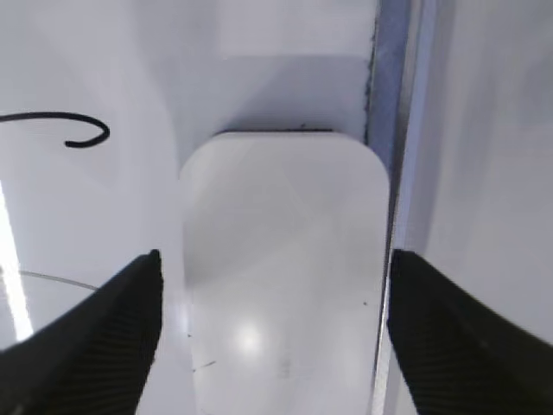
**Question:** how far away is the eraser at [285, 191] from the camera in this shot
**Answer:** Approximately 12.2 cm

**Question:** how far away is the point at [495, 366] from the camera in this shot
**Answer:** Approximately 6.9 cm

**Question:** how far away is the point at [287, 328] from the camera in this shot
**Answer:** Approximately 13.7 cm

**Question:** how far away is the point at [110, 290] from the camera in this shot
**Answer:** Approximately 9.4 cm

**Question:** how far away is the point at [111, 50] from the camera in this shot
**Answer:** Approximately 13.2 cm

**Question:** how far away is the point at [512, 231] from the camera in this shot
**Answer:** Approximately 17.0 cm

